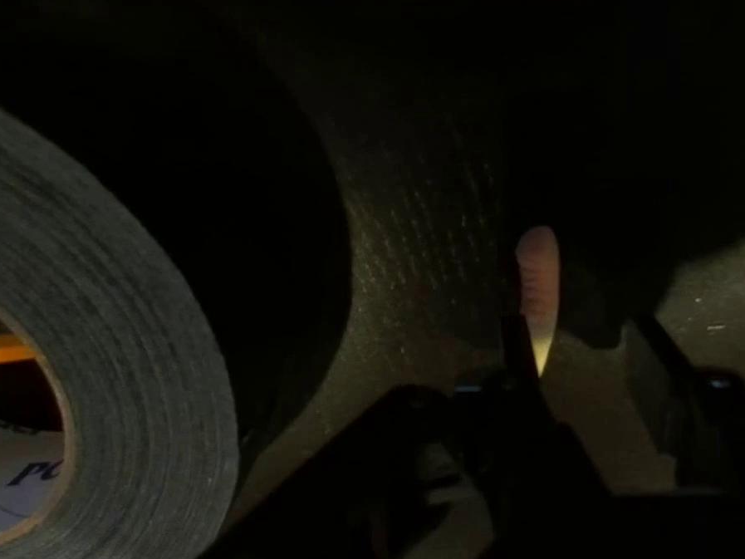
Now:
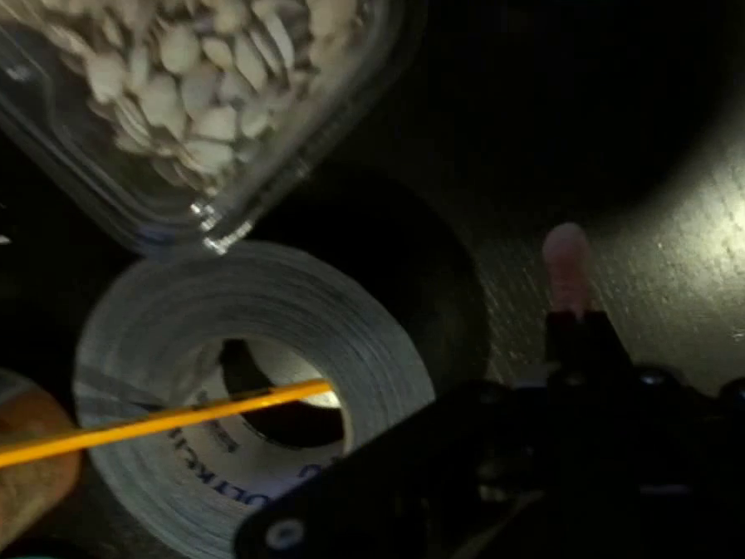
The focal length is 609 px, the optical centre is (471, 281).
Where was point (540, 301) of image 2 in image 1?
[435, 246]
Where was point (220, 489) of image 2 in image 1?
out of view
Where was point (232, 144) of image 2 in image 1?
out of view
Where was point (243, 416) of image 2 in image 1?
out of view
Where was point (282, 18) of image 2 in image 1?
out of view
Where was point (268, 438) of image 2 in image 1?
out of view
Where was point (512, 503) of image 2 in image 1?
on the gripper
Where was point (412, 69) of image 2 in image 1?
out of view
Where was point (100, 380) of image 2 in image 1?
out of view
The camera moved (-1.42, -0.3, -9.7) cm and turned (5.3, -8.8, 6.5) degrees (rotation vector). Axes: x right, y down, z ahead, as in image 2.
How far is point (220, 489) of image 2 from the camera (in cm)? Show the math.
Match in image 1: out of view, so can't triangulate
Depth: about 26.2 cm
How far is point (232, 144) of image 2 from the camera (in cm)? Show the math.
Match in image 1: out of view, so can't triangulate
Depth: about 21.6 cm
